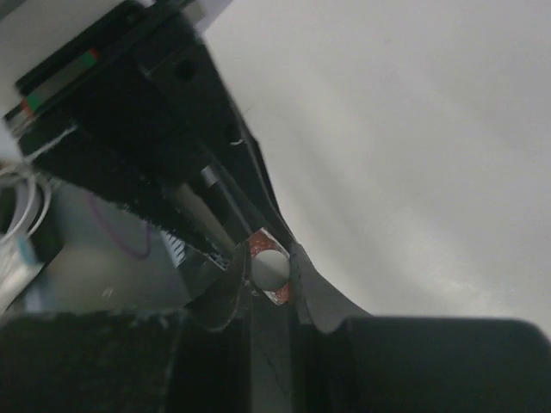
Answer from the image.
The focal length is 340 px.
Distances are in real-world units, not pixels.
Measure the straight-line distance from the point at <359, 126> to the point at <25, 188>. 0.670 m
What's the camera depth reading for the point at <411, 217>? 0.373 m
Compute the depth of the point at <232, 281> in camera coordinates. 0.098 m
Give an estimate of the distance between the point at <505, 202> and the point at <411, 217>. 0.090 m
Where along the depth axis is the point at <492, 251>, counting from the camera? 0.331 m
